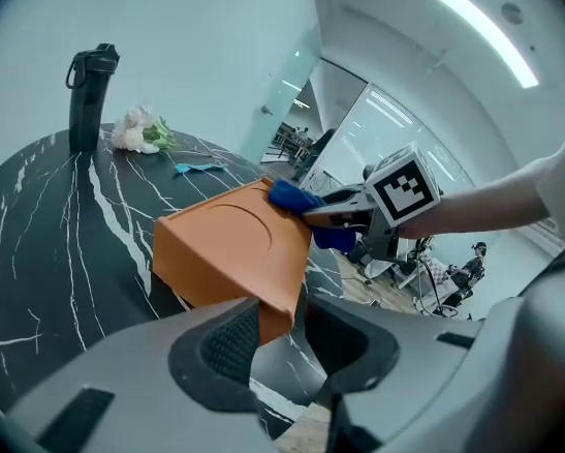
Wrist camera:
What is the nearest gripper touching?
An orange box-like container

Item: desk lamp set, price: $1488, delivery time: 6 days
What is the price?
The price is $1488.

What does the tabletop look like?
It is black with white marble-like veins.

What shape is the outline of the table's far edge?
Curved, rounded

How much distance separates the camera from the spot seen at (291, 199)?
Approx. 252 mm.

depth of the spot at pixel (383, 233)
Approx. 178 mm.

